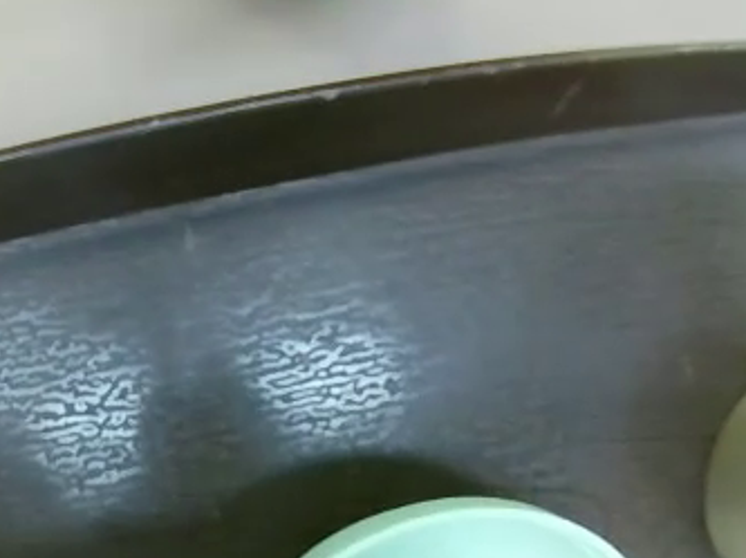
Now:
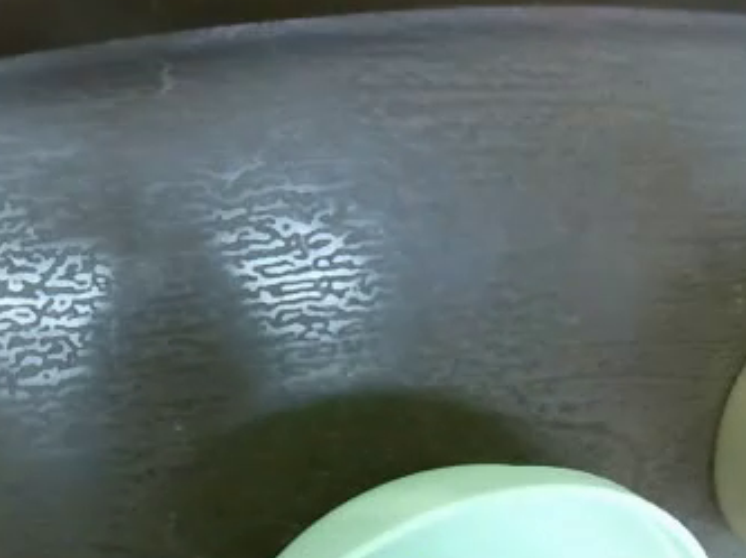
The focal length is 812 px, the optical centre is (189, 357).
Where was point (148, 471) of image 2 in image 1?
[194, 550]
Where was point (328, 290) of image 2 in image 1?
[327, 394]
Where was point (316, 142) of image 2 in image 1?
[311, 278]
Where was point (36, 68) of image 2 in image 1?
[87, 236]
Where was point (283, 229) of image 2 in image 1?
[288, 349]
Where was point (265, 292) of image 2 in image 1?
[277, 400]
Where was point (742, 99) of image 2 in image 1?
[679, 193]
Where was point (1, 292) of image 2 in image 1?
[69, 412]
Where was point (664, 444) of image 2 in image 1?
[635, 500]
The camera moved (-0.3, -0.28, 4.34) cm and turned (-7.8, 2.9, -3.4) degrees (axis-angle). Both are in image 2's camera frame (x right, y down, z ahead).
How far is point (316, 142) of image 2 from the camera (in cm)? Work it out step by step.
In image 1: (311, 278)
Lens distortion: small
Corrected for the turn = (311, 278) rotated by (7.8, -2.9, 3.4) degrees = (279, 171)
Shift in x = 279 − 316 = -37 px
Pixels from centre = 279 − 189 = 90 px
Depth = (focal length × move right − pixels from centre × move ahead) ÷ shift = (812 × (-0.3) − 90 × 4.34) ÷ (-37) = (-243.6 − 390.6) ÷ (-37) = -634.2 ÷ (-37) = 17.1 cm
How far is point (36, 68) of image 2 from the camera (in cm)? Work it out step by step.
In image 1: (87, 236)
Lens distortion: too large to triangulate
Depth by eye ≈ 14.9 cm
